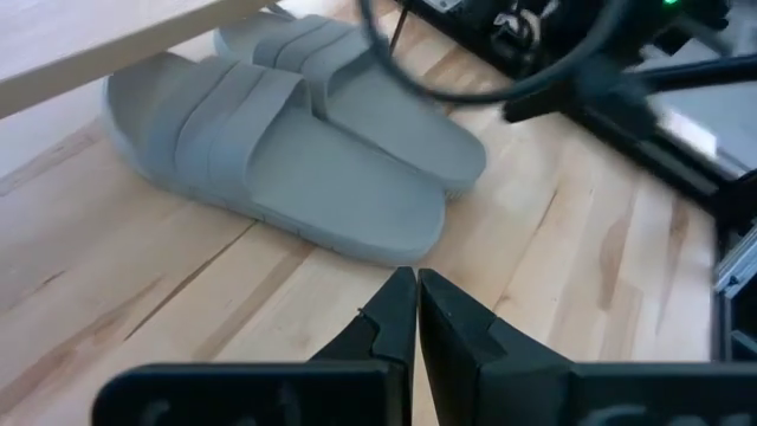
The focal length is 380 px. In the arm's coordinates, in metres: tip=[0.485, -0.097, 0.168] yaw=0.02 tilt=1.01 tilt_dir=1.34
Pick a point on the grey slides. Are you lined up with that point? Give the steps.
Grey slides: at (284, 154)
Going straight down, the gripper lands at: (305, 389)
Offset right in the picture ≈ -0.039 m
Offset up in the picture ≈ 0.152 m
Picture right, in the arm's axes = (cos(yaw), sin(yaw)) = (cos(0.02), sin(0.02)) = (1.000, 0.020)
Picture up, in the arm's axes = (-sin(yaw), cos(yaw)) = (-0.020, 1.000)
Move = offset right × picture right + offset up × picture up = -0.039 × (1.000, 0.020) + 0.152 × (-0.020, 1.000) = (-0.042, 0.151) m
New position = tip + move = (0.485, -0.097) + (-0.042, 0.151) = (0.443, 0.054) m
Length of the move = √((-0.042)² + 0.151²) = 0.157 m
Lined up (within 0.02 m)? 0.157 ≥ 0.02, so no
